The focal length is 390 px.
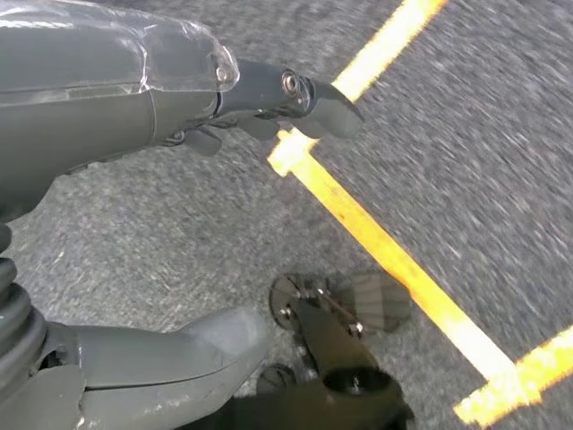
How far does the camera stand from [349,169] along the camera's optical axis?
0.57 metres

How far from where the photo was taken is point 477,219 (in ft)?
1.70

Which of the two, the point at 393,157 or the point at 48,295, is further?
the point at 48,295

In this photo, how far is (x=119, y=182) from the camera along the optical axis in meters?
0.72

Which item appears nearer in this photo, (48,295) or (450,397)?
(450,397)

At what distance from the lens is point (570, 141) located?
47.7 cm

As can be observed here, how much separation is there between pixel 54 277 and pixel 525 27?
92.0 cm

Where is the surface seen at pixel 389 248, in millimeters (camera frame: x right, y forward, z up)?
(146, 557, -48)

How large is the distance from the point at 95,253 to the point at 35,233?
0.17 meters

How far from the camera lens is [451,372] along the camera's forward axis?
536 millimetres

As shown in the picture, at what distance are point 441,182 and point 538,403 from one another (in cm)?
30.8

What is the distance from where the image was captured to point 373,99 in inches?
21.83

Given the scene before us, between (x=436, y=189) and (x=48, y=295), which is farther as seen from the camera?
(x=48, y=295)

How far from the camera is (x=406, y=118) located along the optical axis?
541 mm

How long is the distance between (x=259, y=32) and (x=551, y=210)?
48.4cm

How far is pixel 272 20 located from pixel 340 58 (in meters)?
0.13

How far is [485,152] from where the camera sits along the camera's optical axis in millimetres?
510

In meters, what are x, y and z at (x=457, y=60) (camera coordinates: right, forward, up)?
(0.227, 0.516, 0.205)

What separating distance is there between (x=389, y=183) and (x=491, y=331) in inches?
9.30

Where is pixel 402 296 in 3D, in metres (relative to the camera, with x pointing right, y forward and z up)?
(0.162, 0.546, -0.113)

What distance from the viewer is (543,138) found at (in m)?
0.49
